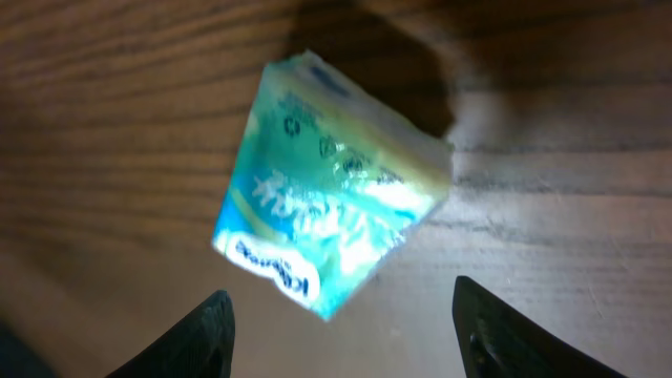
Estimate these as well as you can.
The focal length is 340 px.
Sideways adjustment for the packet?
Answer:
Right by 2 millimeters.
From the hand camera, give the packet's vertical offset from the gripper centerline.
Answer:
Up by 40 millimeters.
